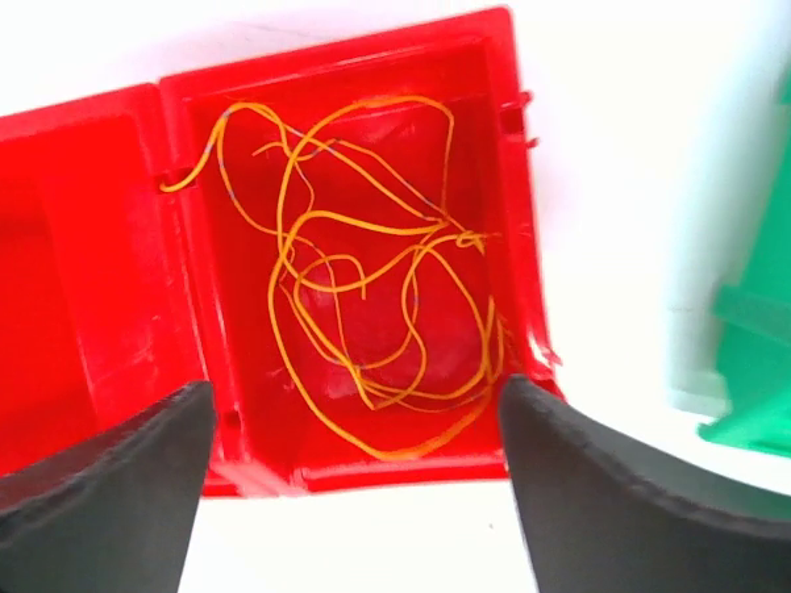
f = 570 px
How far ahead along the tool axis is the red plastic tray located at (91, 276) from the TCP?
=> Approximately 121 mm.
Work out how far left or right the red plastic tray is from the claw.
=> Around 137 mm left.
